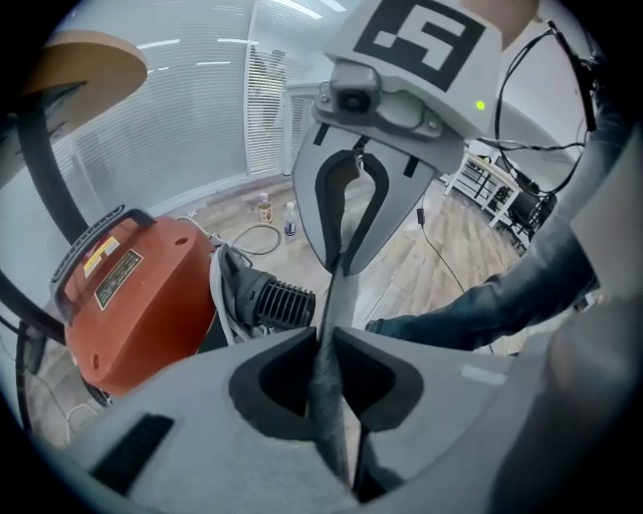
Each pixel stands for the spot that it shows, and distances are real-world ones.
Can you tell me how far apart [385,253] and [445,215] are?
1255mm

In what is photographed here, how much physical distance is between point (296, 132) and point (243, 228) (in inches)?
40.33

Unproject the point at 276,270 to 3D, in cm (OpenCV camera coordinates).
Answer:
(-18.7, 7.4, 62.1)

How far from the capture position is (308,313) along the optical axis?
0.455ft

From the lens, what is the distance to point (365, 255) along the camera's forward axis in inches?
4.31

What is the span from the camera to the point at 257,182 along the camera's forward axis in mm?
1150

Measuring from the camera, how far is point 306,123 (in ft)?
3.676

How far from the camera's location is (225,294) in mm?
123

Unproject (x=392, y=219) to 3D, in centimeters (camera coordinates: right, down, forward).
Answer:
(4.8, -2.3, 9.6)

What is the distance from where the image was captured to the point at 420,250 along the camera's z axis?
0.867m

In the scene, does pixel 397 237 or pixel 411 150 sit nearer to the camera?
pixel 411 150

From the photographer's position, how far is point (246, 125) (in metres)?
0.830

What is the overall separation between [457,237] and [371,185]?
98.0 centimetres

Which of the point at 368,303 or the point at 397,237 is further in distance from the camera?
the point at 397,237

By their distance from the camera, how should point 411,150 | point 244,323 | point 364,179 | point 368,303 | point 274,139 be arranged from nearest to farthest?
point 411,150
point 244,323
point 368,303
point 274,139
point 364,179

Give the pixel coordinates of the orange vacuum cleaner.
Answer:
(132, 291)

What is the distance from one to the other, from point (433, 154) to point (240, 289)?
0.600 feet

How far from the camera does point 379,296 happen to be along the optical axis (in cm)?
60.9
